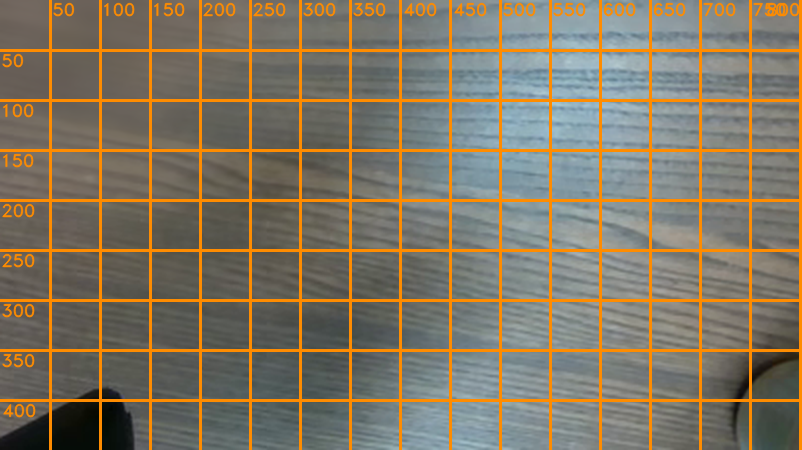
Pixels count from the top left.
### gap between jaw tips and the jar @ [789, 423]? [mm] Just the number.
47

